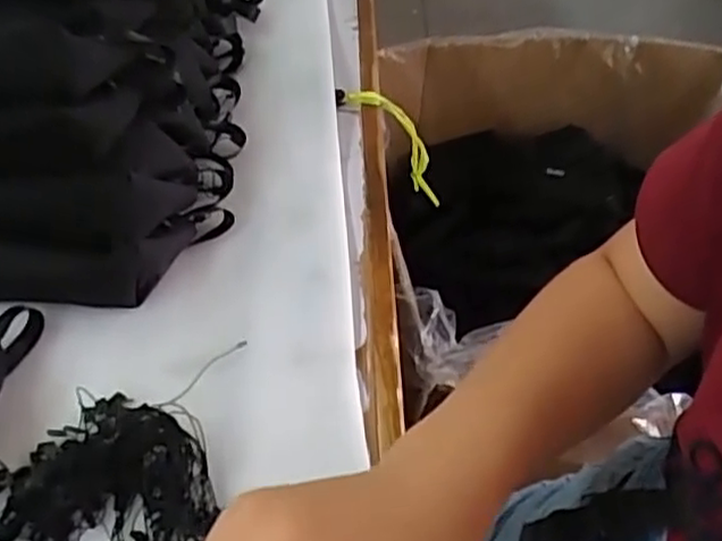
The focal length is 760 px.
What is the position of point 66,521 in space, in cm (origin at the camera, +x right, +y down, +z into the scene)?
(-16.5, 14.1, 43.9)

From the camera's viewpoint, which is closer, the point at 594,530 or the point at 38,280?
the point at 594,530

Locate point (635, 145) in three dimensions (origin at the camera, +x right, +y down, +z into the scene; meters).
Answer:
(0.443, -0.202, 1.194)

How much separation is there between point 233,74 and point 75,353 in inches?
10.85

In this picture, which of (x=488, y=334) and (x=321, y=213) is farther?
(x=488, y=334)

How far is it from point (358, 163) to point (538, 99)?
1.926 feet

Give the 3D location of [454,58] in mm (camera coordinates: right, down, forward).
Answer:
(132, -300, 1052)

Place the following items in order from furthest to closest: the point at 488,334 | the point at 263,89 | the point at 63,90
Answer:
1. the point at 488,334
2. the point at 263,89
3. the point at 63,90

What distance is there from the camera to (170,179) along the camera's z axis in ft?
1.78

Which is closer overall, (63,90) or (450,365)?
(63,90)

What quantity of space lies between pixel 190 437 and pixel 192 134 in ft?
0.79

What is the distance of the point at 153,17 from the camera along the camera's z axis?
1.885 feet

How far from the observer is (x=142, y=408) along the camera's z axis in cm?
48.2

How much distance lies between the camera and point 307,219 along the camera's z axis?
23.18 inches

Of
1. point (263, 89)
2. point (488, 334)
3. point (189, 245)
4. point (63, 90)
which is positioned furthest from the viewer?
point (488, 334)

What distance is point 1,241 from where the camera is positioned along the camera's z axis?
50.2 cm

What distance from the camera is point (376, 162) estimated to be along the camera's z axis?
0.65 meters

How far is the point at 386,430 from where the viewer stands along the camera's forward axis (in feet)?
1.63

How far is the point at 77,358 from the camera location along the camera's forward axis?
1.681 ft

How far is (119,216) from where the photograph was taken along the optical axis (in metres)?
0.50

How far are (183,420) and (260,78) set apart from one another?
0.33 metres

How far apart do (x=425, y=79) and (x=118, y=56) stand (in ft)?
2.07

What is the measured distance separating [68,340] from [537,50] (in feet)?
2.68
